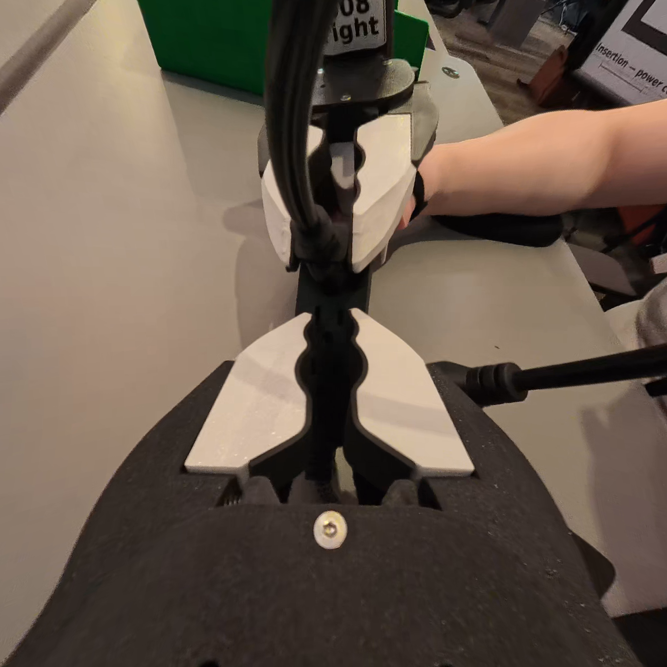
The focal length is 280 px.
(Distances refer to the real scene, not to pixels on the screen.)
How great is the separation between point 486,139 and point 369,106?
0.548 feet

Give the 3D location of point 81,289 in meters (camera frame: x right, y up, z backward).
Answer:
(-0.166, 0.029, -0.184)

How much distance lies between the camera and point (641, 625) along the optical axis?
0.546 feet

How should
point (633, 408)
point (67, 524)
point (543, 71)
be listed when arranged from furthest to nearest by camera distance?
1. point (543, 71)
2. point (633, 408)
3. point (67, 524)

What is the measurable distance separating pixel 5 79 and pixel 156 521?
417 mm

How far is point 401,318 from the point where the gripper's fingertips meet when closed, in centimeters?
11.0

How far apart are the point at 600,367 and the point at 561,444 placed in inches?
7.22

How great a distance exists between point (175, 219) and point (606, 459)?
0.394 metres

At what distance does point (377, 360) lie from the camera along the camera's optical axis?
0.315ft

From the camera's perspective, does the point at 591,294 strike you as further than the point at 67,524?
Yes

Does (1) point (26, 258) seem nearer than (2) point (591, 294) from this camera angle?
Yes

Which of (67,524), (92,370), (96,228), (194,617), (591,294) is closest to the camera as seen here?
(194,617)

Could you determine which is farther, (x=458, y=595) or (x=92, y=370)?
(x=92, y=370)

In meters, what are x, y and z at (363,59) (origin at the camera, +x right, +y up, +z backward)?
(0.018, 0.166, -0.169)

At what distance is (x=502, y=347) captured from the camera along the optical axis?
24.8 cm

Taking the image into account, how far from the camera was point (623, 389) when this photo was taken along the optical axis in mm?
260

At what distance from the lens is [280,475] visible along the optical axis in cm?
7.0

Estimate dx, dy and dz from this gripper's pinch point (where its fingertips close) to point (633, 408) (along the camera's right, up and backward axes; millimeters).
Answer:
(271, -76, -108)

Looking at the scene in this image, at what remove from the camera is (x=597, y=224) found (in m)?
1.751

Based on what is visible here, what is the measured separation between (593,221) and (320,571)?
2.485 meters

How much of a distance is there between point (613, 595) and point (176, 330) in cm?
32.9

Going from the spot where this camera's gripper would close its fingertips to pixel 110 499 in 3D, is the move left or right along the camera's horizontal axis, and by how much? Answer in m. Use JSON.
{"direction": "left", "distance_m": 0.044}

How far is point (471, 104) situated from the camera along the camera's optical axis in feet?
1.521

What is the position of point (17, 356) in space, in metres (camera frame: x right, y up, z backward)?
(-0.180, -0.013, -0.159)

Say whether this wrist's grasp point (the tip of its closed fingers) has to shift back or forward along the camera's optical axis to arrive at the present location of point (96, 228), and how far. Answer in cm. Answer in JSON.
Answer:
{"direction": "forward", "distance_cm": 6.2}

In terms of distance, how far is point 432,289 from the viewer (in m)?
0.260

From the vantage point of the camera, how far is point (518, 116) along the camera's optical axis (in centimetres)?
227.6
